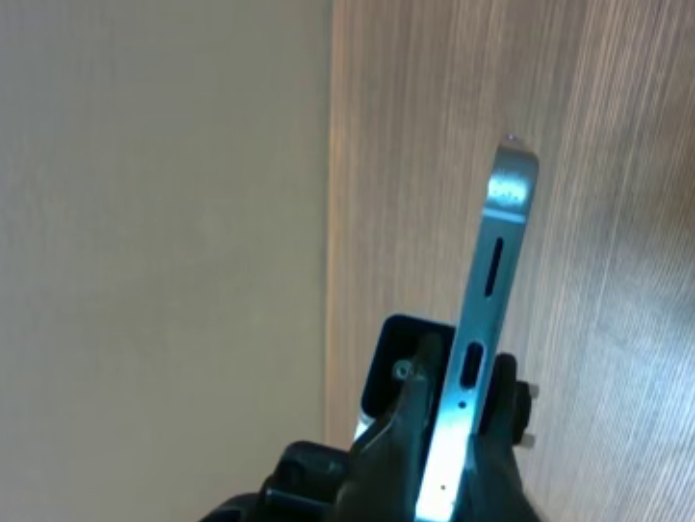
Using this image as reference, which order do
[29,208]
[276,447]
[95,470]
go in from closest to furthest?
[29,208], [95,470], [276,447]

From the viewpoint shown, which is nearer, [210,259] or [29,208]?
[29,208]

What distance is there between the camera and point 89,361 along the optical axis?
1.707ft

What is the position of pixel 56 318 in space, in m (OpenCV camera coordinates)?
(-0.208, 0.041, 0.488)

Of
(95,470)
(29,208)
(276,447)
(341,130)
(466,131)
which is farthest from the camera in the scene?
(276,447)

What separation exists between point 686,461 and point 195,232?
1.264ft

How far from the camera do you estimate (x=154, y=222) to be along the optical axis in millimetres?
495

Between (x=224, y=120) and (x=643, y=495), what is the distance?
388mm

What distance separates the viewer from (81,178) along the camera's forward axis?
0.450 meters

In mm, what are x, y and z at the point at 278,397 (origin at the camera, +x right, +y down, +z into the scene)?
(-68, 140, 664)

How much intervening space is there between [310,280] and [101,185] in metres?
0.218

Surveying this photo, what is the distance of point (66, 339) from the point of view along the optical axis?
0.501 m

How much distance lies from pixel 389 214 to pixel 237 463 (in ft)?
1.093

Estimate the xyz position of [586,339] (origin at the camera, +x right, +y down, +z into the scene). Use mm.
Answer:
(144, 48, 363)

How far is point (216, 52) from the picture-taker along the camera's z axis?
1.506 ft

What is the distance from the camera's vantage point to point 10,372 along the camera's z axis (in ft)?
1.600

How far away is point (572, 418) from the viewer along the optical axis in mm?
392

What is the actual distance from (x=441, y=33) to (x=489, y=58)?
0.045 metres

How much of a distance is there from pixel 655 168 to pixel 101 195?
0.365 m

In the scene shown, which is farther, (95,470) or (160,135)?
(95,470)

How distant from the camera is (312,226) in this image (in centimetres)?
58.4

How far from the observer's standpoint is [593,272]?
34.3cm

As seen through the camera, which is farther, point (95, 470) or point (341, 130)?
point (95, 470)
